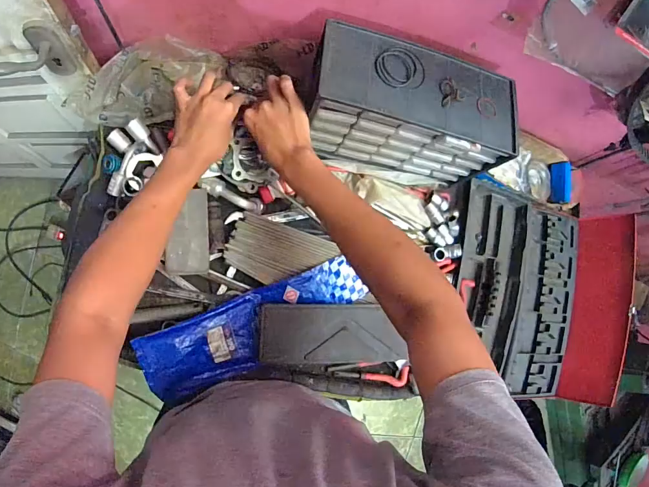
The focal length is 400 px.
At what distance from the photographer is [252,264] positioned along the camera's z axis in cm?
59.1

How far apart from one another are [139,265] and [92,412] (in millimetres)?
171

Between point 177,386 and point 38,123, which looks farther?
point 38,123

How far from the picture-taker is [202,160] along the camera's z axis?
18.65 inches

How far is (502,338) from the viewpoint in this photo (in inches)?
27.28

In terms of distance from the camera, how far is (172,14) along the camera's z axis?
1.701ft

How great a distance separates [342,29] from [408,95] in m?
0.118

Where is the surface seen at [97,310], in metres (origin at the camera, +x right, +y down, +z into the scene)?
(-0.196, 0.064, 0.308)

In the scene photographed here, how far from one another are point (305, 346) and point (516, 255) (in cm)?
44.4

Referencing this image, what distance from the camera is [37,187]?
121.2cm

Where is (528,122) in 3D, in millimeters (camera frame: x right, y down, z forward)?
(427, -221, 704)

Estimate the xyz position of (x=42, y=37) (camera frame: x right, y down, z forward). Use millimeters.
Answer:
(-375, -288, 394)

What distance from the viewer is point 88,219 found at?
550 millimetres

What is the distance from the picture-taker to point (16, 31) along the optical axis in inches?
14.74

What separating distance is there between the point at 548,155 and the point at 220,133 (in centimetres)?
67.4

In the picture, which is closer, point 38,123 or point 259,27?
point 259,27

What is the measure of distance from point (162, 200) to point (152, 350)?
0.233 metres

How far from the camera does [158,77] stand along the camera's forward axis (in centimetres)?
58.1

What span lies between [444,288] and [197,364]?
369 millimetres

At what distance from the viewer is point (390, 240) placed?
1.356ft
